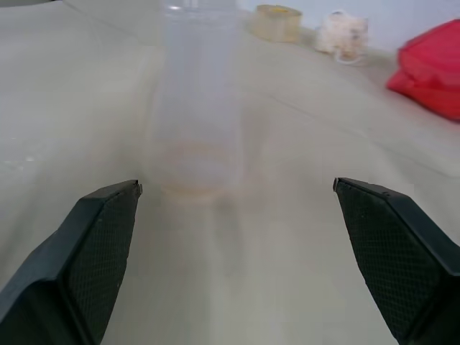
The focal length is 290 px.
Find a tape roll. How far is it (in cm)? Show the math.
Position in the image: (277, 21)
Edge pixels: (251, 21), (300, 26)
Size in pixels = sqrt((300 - 251)^2 + (26 - 21)^2) = 49 px
Actual size ≈ 10.3 cm
Depth = focal length * actual size / size in pixels = 290 * 10.3 / 49 = 61.0 cm
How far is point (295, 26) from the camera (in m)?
0.591
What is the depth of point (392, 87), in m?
0.448
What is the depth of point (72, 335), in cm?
6.0
